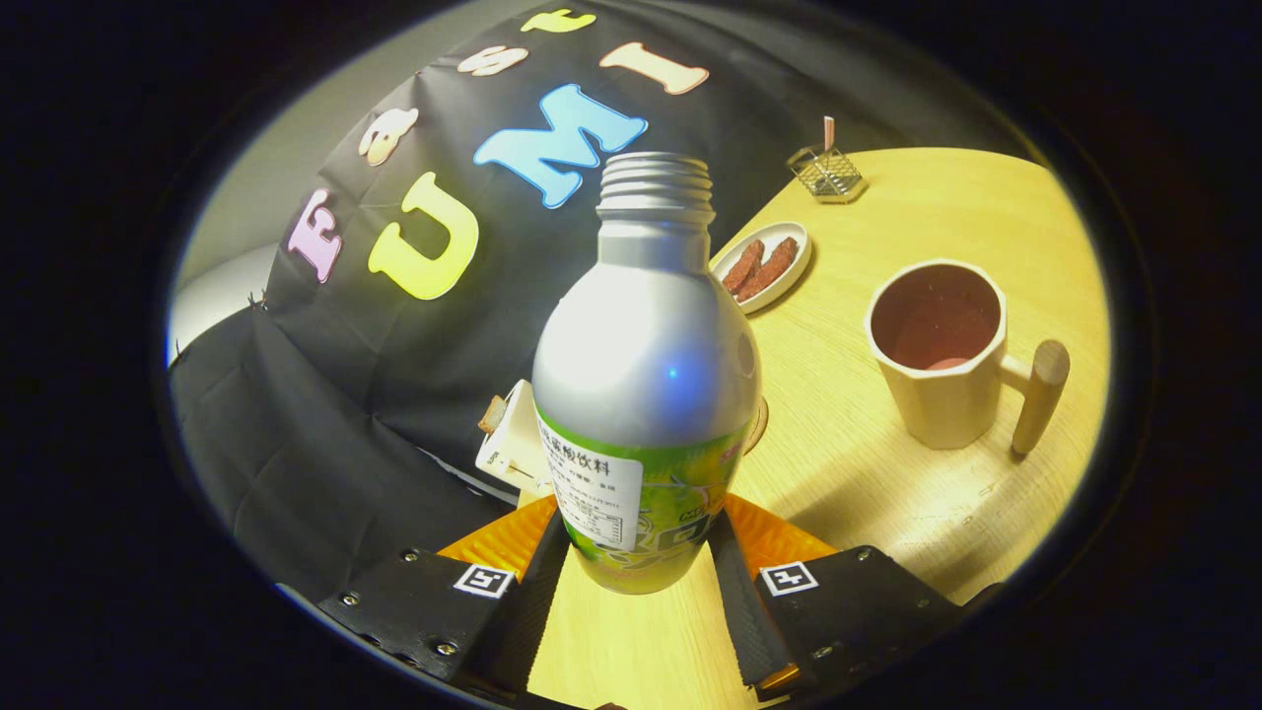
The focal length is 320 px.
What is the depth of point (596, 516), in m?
0.09
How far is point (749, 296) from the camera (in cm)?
45.3
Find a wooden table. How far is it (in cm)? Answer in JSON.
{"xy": [868, 473], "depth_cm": 18.7}
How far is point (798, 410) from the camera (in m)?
0.28
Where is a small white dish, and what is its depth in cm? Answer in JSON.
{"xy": [779, 281], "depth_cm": 39.5}
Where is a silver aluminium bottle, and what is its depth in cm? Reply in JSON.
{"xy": [646, 365], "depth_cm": 6.8}
